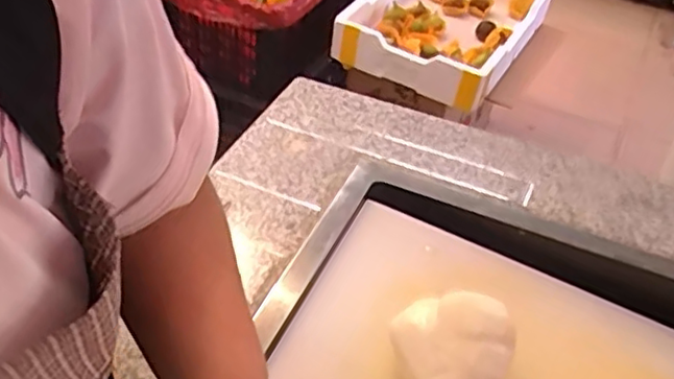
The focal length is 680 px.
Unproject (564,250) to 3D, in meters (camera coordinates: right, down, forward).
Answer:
(0.205, 0.055, 0.629)

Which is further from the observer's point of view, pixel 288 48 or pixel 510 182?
pixel 288 48

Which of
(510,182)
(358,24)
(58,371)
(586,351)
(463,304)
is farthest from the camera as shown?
(358,24)

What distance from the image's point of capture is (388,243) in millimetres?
640

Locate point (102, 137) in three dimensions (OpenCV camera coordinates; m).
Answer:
(-0.109, -0.024, 0.308)

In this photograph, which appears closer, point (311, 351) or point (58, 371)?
point (58, 371)

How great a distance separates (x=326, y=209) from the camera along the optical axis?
0.643m

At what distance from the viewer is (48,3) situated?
0.766 feet

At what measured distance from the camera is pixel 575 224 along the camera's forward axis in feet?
2.133

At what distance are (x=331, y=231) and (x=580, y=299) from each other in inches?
9.06

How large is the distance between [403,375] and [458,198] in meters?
0.214

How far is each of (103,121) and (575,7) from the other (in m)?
1.748

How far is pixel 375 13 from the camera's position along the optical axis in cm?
167.1

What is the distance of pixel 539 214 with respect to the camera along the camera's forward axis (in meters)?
0.657

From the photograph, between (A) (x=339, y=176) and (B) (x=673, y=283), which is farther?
(A) (x=339, y=176)

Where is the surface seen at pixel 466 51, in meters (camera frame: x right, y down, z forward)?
(0.301, -0.321, 1.603)

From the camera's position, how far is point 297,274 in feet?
1.906

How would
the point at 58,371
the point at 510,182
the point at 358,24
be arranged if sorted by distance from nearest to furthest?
the point at 58,371 < the point at 510,182 < the point at 358,24

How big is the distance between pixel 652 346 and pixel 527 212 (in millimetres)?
153

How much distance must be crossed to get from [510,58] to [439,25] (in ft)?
0.657

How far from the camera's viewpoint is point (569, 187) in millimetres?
690

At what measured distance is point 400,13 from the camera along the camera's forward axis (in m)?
1.693

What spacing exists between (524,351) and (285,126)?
0.334 meters
